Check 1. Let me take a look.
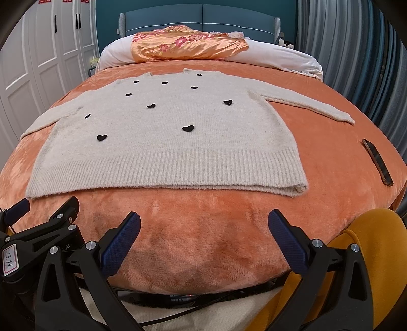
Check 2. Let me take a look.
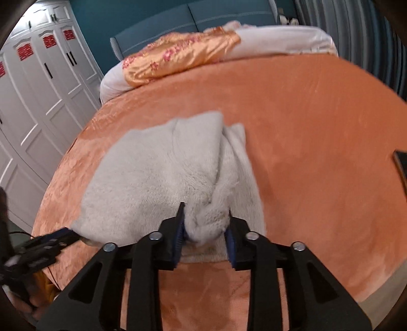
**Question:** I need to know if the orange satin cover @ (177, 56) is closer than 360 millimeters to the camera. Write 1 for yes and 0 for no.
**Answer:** 0

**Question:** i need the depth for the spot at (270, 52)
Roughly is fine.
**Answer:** 630 millimeters

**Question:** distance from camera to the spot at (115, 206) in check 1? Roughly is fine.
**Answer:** 154 millimeters

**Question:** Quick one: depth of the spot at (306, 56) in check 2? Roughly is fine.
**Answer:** 555 millimeters

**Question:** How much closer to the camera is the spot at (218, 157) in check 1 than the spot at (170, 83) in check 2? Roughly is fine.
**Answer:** 480 millimeters

